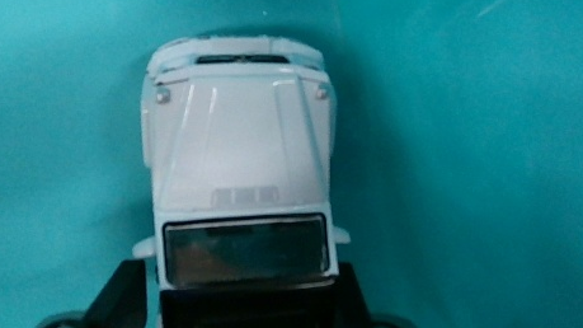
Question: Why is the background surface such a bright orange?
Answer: It's teal, not orange.

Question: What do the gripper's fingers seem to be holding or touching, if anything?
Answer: The black fingers appear to be around a white toy vehicle.

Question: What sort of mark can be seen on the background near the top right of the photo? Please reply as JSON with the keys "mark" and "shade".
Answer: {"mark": "short diagonal streak", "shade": "pale"}

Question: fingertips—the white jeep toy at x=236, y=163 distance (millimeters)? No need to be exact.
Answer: 60 millimeters

